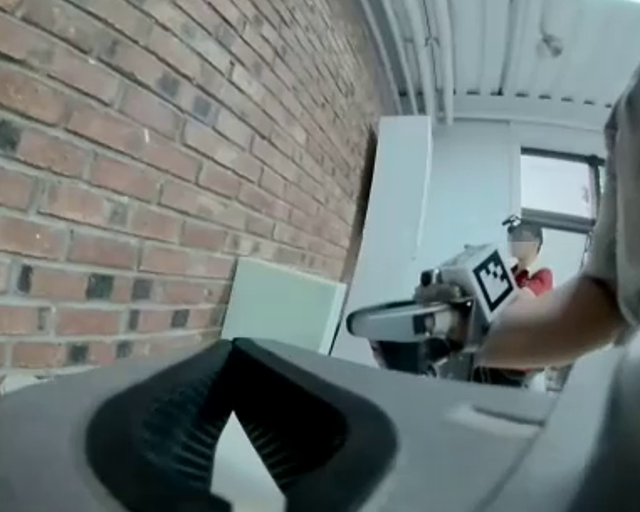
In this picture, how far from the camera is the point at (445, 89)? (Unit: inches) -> ~66.9 inches
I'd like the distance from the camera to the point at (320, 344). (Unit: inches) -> ~19.3 inches
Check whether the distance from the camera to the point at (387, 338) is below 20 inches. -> yep
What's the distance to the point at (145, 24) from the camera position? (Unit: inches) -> ~9.0 inches
